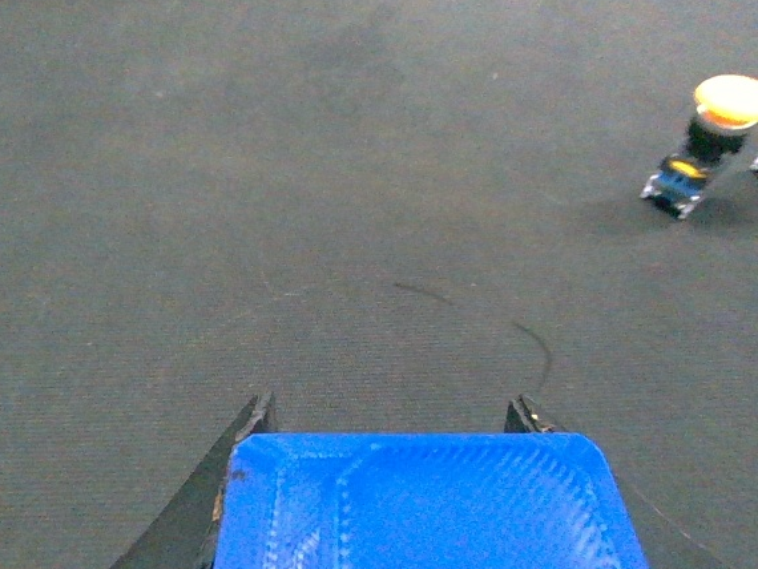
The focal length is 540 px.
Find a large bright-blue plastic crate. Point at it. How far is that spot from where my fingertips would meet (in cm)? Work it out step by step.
Where the fingertips would meet: at (392, 422), depth ~ 10.0 cm
Large bright-blue plastic crate: at (434, 520), depth ~ 6.1 cm
Ahead = object depth - fingertip depth = 6.1 - 10.0 = -3.9 cm
Right of the fingertips ~ 0.1 cm
Down from the fingertips ~ 0.2 cm
Total distance = sqrt(ahead**2 + right**2 + down**2) = sqrt((-3.9)**2 + 0.1**2 + 0.2**2) = 3.9 cm
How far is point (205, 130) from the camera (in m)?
0.415
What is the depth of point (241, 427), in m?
0.106
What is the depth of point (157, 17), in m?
0.544
